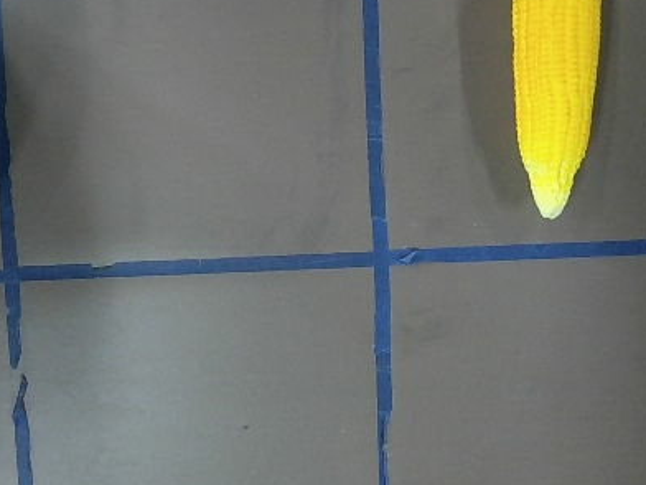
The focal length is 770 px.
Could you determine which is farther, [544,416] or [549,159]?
[544,416]

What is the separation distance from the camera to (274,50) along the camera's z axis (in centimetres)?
48.6

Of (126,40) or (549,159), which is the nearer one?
(549,159)

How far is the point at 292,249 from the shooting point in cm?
49.8

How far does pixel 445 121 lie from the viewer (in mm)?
491

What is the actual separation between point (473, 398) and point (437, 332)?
50 millimetres

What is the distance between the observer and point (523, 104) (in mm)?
459

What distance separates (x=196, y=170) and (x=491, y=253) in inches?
7.78

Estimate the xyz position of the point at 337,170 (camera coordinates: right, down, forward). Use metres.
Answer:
(0.009, -0.046, 0.493)

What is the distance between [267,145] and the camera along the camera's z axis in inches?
19.36

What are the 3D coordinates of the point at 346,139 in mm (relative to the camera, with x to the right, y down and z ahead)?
(15, -66, 491)

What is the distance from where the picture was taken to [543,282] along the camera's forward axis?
0.500m

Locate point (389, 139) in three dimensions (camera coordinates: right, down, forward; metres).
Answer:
(0.042, -0.066, 0.491)

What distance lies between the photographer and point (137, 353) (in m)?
0.504

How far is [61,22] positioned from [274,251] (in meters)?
0.201

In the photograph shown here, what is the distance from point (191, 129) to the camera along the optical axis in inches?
19.31

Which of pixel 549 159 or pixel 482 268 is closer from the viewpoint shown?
pixel 549 159

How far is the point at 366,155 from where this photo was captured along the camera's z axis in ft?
1.615

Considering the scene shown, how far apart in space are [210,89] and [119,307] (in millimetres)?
155

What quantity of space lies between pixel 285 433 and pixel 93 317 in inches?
5.88

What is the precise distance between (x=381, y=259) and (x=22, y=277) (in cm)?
23.7
